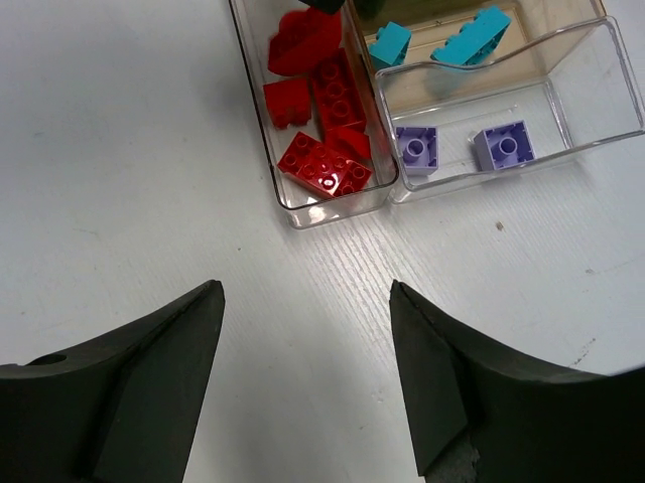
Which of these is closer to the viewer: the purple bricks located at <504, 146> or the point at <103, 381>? The point at <103, 381>.
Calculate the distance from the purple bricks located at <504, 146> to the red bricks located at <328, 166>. 134 mm.
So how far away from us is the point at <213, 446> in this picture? 277 mm.
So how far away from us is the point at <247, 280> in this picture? 297 mm.
